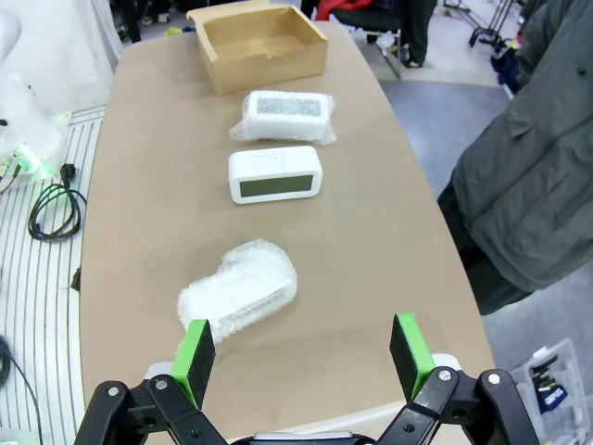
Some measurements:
The segment joining the open cardboard box at (258,44) and the bare white clock at (275,175) has a length of 46 cm.
Measured end to end, the bare white clock at (275,175) is approximately 13 cm.
The bubble-wrapped clock at (283,115) is at a depth of 54 cm.
Physically, the bubble-wrapped clock at (283,115) is about 15 cm in length.
